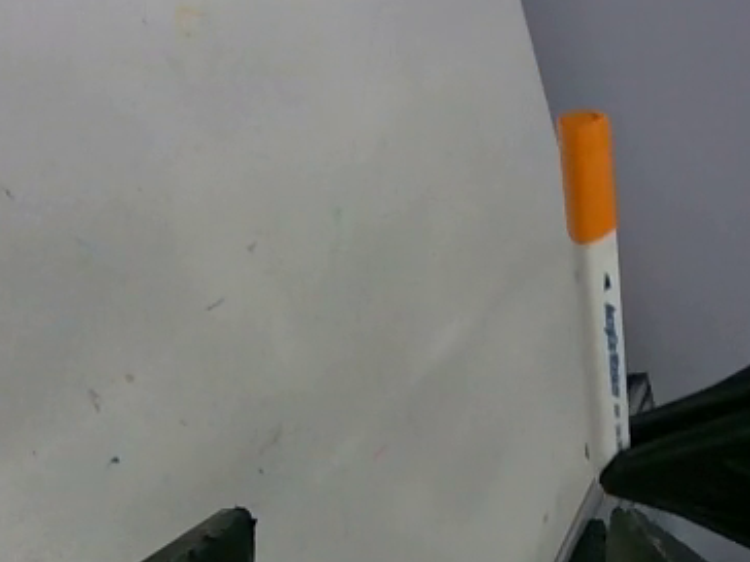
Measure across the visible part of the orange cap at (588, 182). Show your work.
Physical span ≈ 3.1 cm
Edge pixels: (582, 113), (594, 242)
Span in pixels = √((594 − 582)² + (242 − 113)²) = 130 px
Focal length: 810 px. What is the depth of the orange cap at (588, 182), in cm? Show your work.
Depth = focal length × physical span ÷ span in pixels = 810 × 3.1 ÷ 130 = 19.3 cm
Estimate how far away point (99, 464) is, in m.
0.250
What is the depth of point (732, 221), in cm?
66.0
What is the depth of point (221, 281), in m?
0.303
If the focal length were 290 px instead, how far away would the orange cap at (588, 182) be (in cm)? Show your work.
Depth = focal length × physical span ÷ span in pixels = 290 × 3.1 ÷ 130 = 6.9 cm
